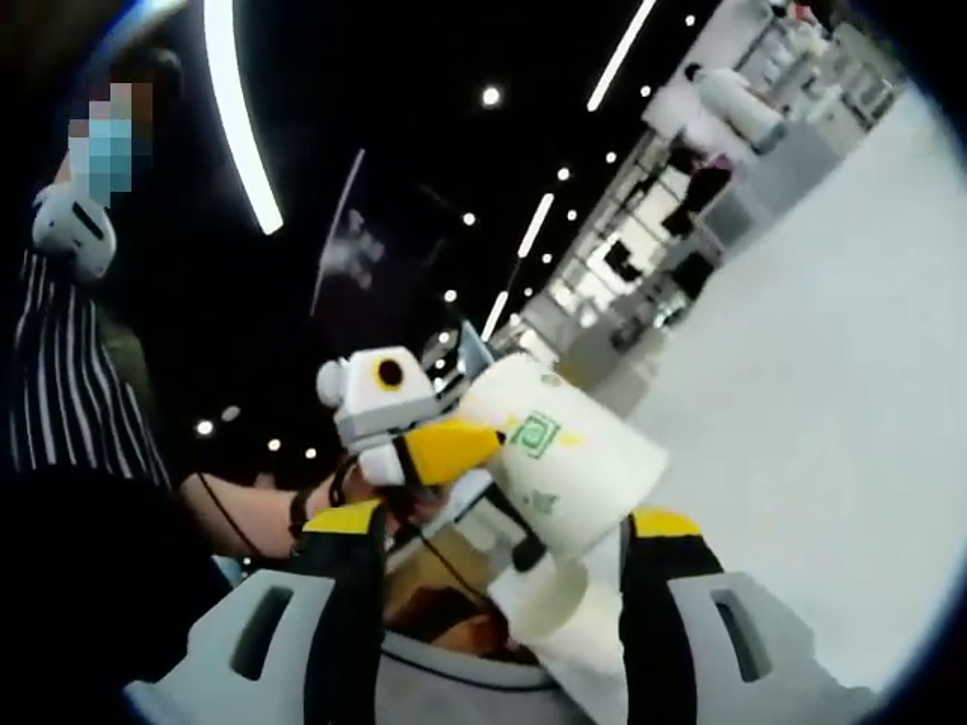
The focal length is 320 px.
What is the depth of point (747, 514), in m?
0.20
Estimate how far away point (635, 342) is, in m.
5.19
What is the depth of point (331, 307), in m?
0.87
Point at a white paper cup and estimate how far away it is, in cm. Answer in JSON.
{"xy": [576, 468], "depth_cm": 11.5}
